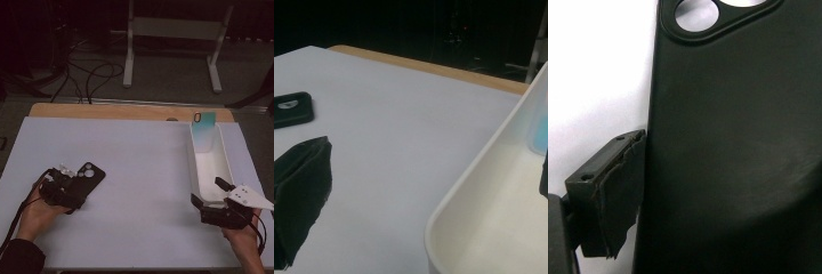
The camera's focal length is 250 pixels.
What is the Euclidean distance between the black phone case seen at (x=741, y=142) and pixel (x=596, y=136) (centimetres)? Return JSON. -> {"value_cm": 6.1}
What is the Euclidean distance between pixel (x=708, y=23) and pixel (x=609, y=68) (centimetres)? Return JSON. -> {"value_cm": 4.8}
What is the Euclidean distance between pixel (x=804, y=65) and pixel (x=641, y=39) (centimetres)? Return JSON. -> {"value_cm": 7.2}
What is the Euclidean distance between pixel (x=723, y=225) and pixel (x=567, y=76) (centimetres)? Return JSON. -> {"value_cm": 9.1}
